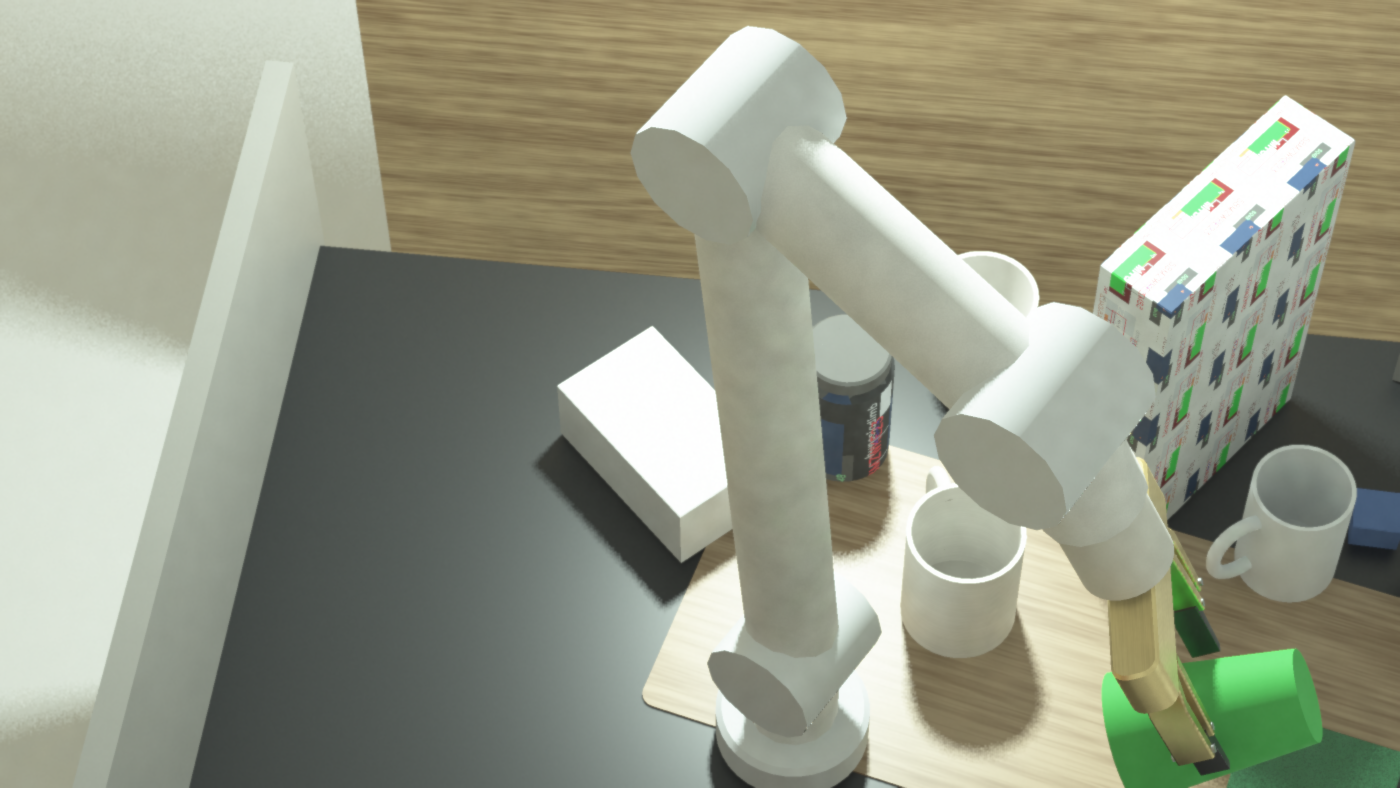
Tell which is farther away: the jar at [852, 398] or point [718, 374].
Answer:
The jar at [852, 398]
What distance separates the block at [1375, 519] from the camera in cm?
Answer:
218 centimetres
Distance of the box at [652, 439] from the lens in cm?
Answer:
218 centimetres
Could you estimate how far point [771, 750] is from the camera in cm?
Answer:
206 centimetres
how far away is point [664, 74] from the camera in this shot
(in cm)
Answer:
254 centimetres
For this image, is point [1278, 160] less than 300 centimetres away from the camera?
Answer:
Yes
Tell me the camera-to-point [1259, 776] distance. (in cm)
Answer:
205 centimetres
